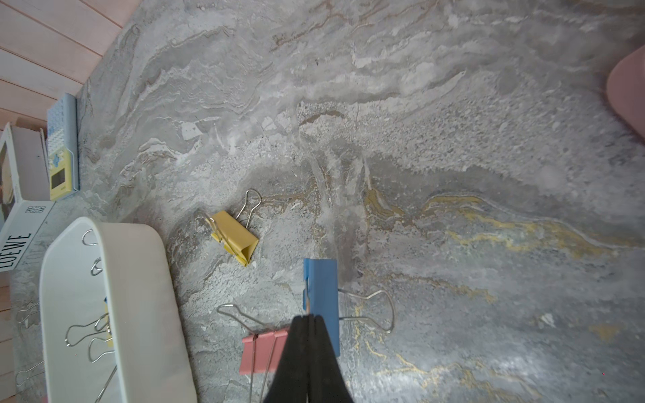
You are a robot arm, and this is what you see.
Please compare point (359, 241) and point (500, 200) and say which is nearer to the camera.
point (500, 200)
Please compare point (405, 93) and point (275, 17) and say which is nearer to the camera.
point (405, 93)
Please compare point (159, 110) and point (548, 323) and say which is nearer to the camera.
point (548, 323)
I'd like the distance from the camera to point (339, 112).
180 mm
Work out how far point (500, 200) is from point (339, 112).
121 mm
